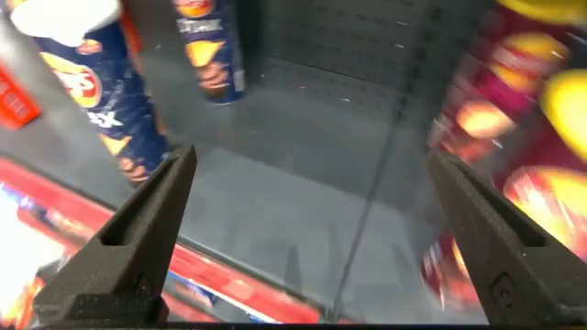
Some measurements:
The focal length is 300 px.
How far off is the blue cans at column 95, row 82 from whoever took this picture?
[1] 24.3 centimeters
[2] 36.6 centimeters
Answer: 1
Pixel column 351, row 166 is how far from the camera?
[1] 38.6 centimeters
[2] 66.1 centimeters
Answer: 1
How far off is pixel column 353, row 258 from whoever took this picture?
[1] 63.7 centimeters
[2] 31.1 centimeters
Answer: 2
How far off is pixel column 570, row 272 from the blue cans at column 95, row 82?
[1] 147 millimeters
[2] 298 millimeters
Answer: 2
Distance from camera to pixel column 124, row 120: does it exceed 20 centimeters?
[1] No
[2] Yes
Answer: 2
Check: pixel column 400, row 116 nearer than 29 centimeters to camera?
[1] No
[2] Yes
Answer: 1
